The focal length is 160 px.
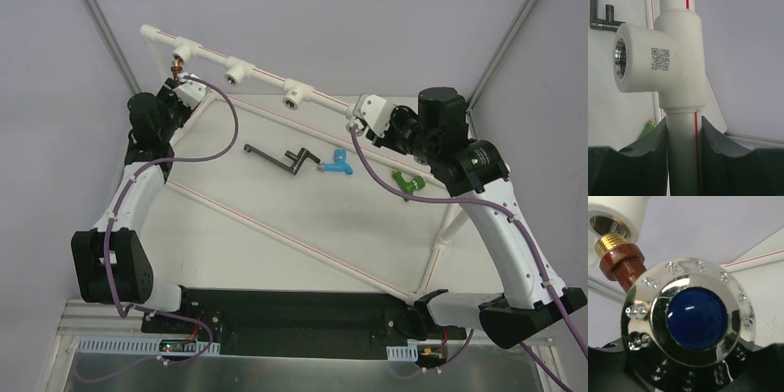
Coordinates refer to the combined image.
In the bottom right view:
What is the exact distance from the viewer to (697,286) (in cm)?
7.2

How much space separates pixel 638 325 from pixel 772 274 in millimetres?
437

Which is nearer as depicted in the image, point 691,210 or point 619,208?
point 619,208

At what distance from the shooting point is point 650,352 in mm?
61

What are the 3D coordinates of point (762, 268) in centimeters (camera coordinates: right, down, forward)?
(21.1, -7.2, 44.6)

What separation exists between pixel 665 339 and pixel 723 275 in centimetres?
4.1

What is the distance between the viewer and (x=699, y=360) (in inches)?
2.50

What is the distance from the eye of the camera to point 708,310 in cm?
7.1

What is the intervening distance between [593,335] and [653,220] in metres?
0.31

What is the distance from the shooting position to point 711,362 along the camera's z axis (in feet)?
0.21

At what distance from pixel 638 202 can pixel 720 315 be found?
0.296 ft

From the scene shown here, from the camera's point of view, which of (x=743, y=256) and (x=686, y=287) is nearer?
(x=686, y=287)

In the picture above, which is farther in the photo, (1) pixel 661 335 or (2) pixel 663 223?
(2) pixel 663 223

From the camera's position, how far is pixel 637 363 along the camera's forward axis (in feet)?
0.20

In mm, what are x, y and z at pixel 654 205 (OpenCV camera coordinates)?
(-68, -194, 350)

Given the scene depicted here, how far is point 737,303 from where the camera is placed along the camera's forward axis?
0.07 metres

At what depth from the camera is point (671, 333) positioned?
0.07 metres
